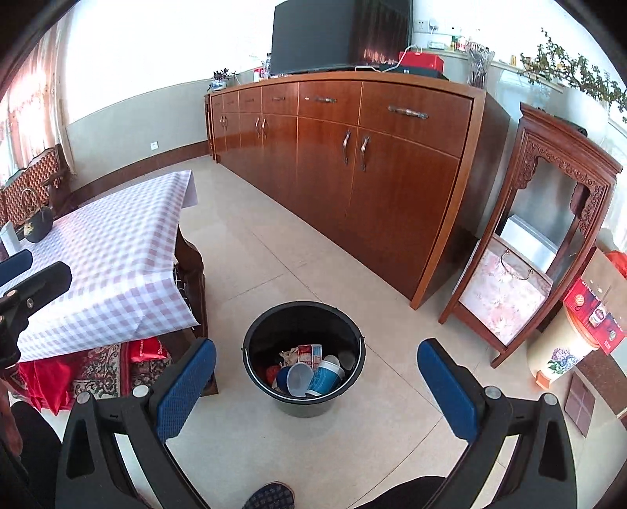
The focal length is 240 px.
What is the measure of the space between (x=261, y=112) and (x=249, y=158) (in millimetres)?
417

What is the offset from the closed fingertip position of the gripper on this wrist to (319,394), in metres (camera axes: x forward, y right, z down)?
(0.333, 0.006, 0.227)

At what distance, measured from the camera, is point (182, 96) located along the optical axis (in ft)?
6.02

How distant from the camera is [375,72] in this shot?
551mm

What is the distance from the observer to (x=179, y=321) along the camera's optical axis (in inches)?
14.13

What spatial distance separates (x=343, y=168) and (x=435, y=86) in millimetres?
485

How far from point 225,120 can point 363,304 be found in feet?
5.96

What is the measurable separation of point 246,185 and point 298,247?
90.6cm

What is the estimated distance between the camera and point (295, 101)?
0.90 meters

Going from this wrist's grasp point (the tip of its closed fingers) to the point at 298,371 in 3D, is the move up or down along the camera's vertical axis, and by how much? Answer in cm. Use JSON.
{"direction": "down", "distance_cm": 19.4}

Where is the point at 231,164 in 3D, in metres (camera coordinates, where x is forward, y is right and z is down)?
(1.869, -0.743, -0.921)

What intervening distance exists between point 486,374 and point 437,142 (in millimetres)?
762

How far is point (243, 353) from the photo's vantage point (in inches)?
17.15

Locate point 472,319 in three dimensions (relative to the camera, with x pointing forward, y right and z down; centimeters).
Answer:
(69.2, 53.8, 17.0)

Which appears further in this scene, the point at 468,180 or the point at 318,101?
the point at 318,101

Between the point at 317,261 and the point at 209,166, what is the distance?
5.946ft

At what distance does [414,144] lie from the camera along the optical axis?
1.941 ft

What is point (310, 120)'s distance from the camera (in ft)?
2.91

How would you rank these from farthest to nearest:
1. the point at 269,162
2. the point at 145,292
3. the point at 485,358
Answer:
the point at 269,162
the point at 485,358
the point at 145,292

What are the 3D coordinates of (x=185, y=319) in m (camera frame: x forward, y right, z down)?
(0.362, -0.222, 0.084)

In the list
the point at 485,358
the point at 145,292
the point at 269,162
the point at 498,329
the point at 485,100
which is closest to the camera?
the point at 145,292

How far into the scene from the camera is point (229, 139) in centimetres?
168.0

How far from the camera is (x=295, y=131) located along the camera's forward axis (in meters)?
1.00

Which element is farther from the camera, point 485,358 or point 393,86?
point 485,358

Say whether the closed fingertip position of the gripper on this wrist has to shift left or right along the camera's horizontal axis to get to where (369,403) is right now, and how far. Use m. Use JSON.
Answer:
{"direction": "right", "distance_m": 0.147}

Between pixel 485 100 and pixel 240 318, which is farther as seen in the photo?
pixel 240 318

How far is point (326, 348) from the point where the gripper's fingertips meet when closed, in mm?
515
